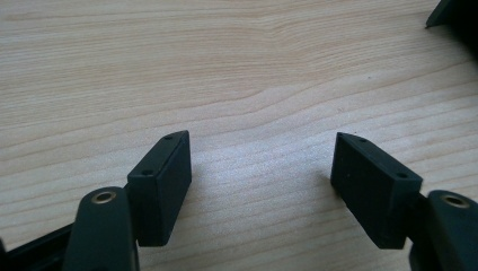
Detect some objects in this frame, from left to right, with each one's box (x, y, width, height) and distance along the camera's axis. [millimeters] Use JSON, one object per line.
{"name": "black object", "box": [0, 131, 192, 140], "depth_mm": 62}
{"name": "black object", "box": [330, 133, 148, 138], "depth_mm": 82}

